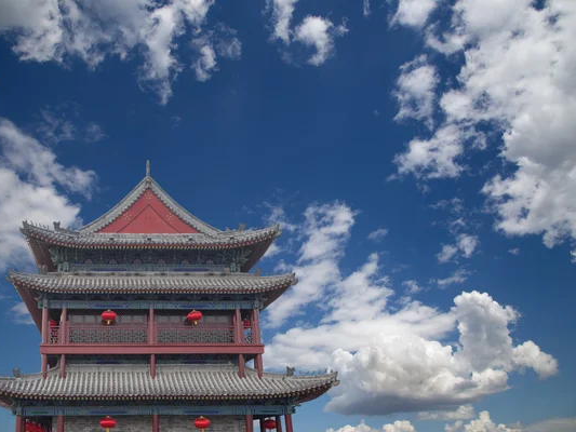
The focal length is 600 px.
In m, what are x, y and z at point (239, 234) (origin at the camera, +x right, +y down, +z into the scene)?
(-2.66, 1.04, 32.61)

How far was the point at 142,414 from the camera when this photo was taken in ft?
86.1

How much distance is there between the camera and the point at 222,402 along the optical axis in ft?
88.7

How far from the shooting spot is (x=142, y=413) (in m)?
26.3

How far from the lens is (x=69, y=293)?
93.2ft

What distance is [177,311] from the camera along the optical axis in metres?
30.2

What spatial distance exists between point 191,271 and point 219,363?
5.30 metres

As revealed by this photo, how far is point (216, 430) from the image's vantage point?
2709 centimetres

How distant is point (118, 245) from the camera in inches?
1190

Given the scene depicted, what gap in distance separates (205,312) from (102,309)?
5111 millimetres

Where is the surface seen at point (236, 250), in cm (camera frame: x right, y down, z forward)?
(-281, 184, 3224)

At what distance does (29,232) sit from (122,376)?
8.40 meters

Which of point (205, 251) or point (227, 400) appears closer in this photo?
point (227, 400)

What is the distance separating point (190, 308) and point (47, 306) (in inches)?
270

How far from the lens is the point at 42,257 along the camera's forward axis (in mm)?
32459

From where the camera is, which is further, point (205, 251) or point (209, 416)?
point (205, 251)

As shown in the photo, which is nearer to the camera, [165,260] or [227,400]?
[227,400]

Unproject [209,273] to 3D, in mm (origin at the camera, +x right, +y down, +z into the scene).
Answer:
(-4166, 3052, 31463)

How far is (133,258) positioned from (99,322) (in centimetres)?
383

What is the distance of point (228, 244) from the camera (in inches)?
1236

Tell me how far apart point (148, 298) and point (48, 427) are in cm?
748
